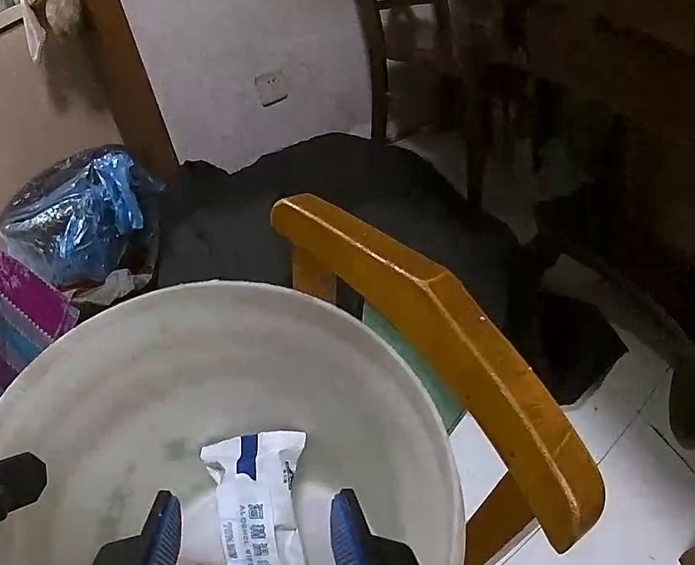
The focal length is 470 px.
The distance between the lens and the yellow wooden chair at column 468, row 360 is 0.217 meters.
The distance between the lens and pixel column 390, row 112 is 1.468 meters.
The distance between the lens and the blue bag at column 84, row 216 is 0.874 meters.
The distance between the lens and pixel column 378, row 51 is 1.299 meters.
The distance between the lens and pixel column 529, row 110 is 1.333 meters.
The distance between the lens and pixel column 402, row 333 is 0.254 meters.
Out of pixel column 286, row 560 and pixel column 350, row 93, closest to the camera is pixel column 286, row 560.
